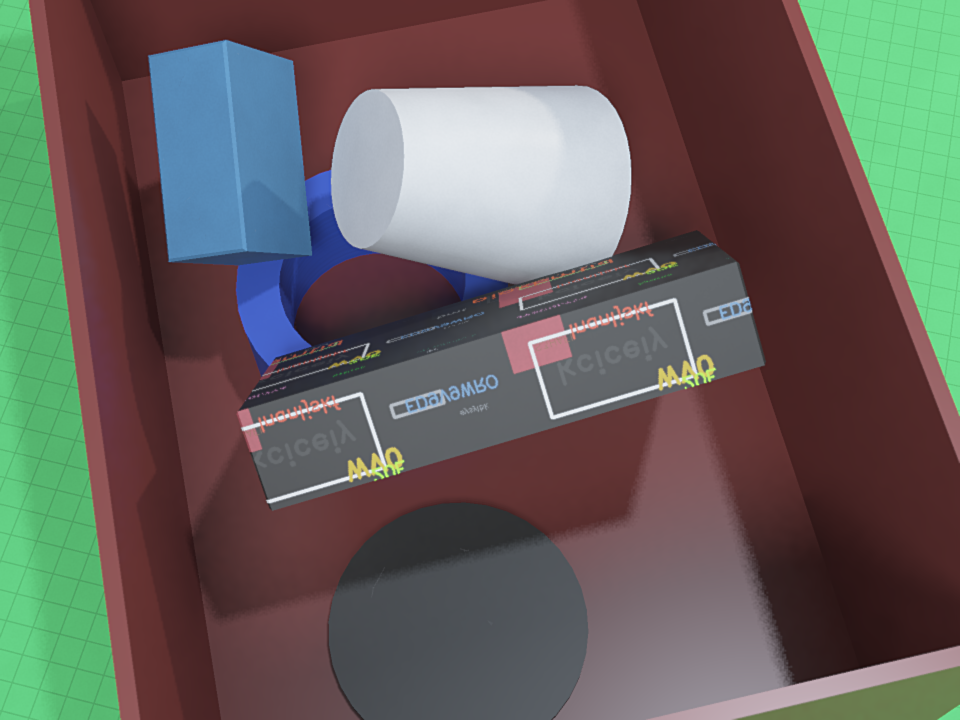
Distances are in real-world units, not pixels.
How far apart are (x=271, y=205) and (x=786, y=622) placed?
10.31 inches

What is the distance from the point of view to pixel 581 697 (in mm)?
582

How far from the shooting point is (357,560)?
23.64 inches

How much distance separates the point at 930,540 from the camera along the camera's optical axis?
481mm

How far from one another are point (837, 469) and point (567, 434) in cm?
11.9

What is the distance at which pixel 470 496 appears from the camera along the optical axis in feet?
2.02

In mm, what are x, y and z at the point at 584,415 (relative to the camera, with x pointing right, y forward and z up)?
(34, 481, -18)

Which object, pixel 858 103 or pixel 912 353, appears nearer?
pixel 912 353

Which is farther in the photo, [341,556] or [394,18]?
[394,18]

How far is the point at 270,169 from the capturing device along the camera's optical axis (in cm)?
56.9

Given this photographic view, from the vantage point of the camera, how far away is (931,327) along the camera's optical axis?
649 mm

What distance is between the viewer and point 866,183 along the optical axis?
483 millimetres

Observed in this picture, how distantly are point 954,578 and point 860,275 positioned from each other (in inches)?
4.06

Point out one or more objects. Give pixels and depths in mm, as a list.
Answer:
- cup (483,178): 525 mm
- coaster (458,619): 590 mm

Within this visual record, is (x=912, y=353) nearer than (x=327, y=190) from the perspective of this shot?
Yes

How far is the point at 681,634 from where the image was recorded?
1.941 ft

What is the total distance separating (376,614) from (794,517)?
0.577 feet

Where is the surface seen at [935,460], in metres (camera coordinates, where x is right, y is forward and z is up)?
(0.142, 0.462, -0.031)
